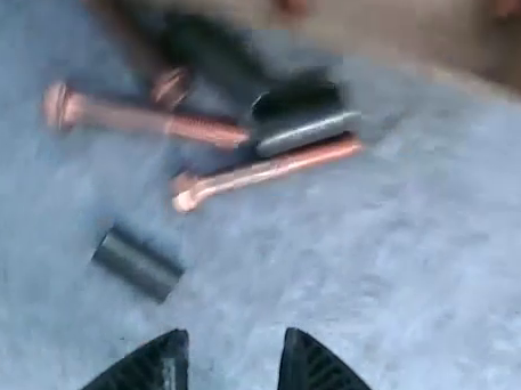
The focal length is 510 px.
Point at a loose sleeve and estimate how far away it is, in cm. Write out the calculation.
Location: (135, 261)
Opposite edges: (101, 237), (175, 285)
Size in the image = √((175 - 101)² + (285 - 237)²) = 88 px
Real size ≈ 3.4 cm
Distance from the camera = focal length × real size / size in the image = 510 × 3.4 / 88 = 19.7 cm
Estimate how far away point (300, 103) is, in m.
0.185
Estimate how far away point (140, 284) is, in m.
0.205
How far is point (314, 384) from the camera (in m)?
0.106
